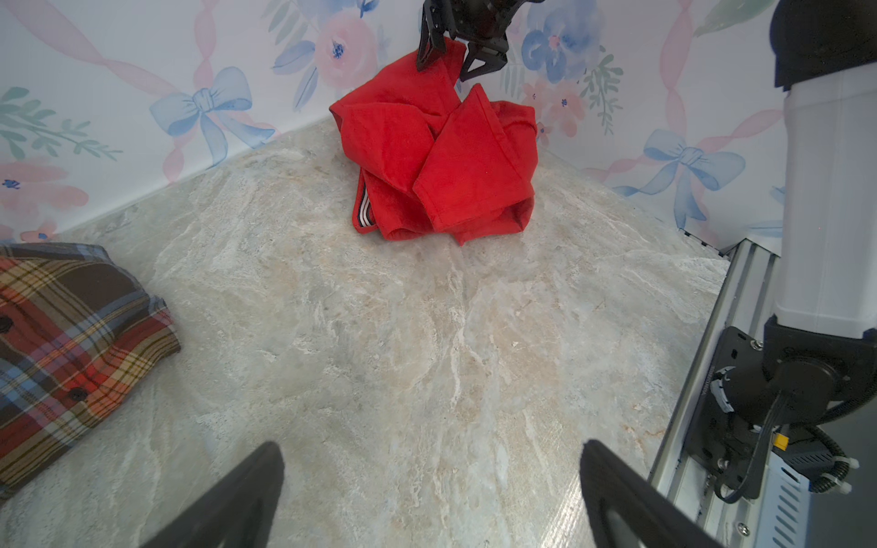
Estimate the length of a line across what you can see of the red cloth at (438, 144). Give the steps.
Real span ≈ 27.0 cm
Opposite edges: (355, 161), (535, 125)
Apparent span = √((535 - 355)² + (161 - 125)²) = 184 px
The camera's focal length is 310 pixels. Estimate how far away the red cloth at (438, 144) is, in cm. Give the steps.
Distance = focal length · real span / apparent span = 310 · 27.0 / 184 = 45.5 cm
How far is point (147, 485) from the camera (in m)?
0.279
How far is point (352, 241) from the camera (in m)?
0.448
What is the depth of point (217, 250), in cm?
41.7
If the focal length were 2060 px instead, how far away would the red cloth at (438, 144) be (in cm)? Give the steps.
Distance = focal length · real span / apparent span = 2060 · 27.0 / 184 = 302.3 cm
